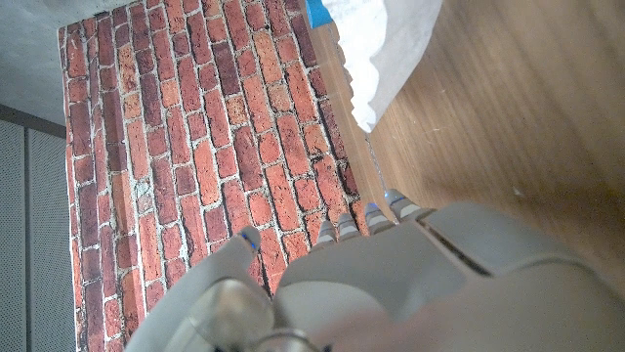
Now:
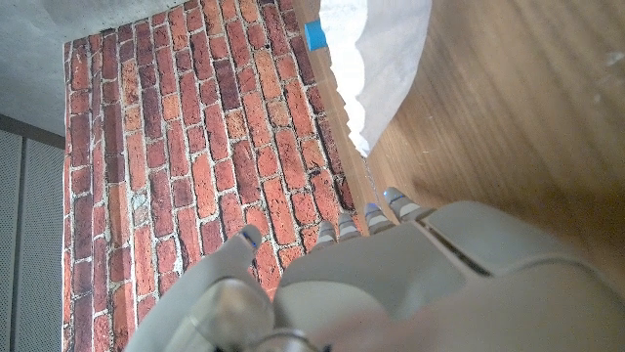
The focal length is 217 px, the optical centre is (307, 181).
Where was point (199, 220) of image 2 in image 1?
[203, 207]
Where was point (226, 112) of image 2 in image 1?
[226, 98]
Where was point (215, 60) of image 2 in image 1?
[213, 43]
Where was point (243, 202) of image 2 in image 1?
[246, 189]
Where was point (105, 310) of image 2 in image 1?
[115, 295]
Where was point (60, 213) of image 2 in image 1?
[65, 203]
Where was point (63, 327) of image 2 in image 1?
[76, 311]
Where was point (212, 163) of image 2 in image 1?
[213, 150]
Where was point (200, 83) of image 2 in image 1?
[199, 68]
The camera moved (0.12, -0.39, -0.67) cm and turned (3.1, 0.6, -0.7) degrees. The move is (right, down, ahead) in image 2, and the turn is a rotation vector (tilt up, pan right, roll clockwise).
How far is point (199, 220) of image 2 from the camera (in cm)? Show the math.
Match in image 1: (203, 207)
Lens distortion: small
Corrected for the turn = (203, 207) rotated by (-3.1, -0.6, 0.7) degrees = (199, 218)
Shift in y = 218 - 220 = -2 px, too small to triangulate
Estimated depth ≈ 64.3 cm
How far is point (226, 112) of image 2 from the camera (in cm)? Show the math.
Match in image 1: (226, 98)
Lens distortion: small, but non-square pixels can throw off triangulation
Estimated depth ≈ 72.1 cm
